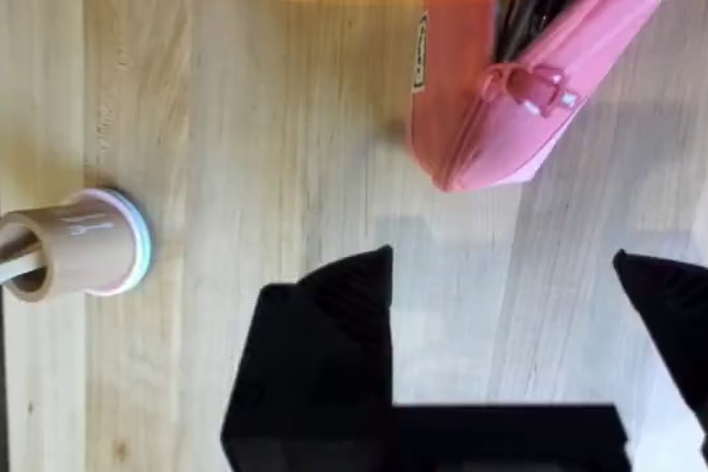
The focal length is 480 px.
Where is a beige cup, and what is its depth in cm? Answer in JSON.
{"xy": [85, 231], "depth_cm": 31.0}
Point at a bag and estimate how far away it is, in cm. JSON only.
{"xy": [498, 104], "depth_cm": 18.8}
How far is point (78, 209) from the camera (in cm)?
32.3
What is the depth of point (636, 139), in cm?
26.0
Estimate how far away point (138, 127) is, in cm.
34.2
